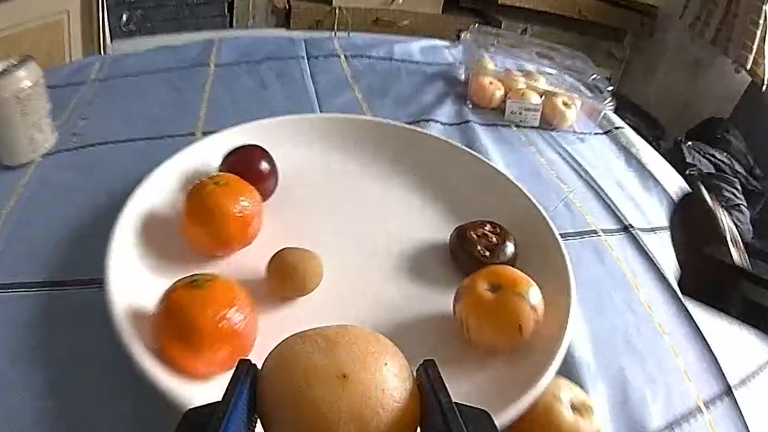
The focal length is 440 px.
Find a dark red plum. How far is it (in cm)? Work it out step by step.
Pixel: (251, 169)
Endpoints: (229, 151), (278, 184)
Size in the image = sqrt((278 - 229)^2 + (184 - 151)^2) = 59 px
True size: about 3.8 cm
Distance from the camera = focal length * true size / size in the image = 440 * 3.8 / 59 = 28.3 cm
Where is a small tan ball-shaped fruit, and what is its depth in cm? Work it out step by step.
Pixel: (294, 273)
Endpoints: (265, 274), (323, 274)
Size in the image = 323 - 265 = 58 px
True size: about 3.0 cm
Distance from the camera = focal length * true size / size in the image = 440 * 3.0 / 58 = 22.8 cm
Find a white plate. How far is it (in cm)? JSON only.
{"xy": [371, 196], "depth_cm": 30.1}
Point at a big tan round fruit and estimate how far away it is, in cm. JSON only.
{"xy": [338, 404], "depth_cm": 10.1}
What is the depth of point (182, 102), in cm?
40.0
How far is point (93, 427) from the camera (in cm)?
17.6
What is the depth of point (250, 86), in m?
0.43
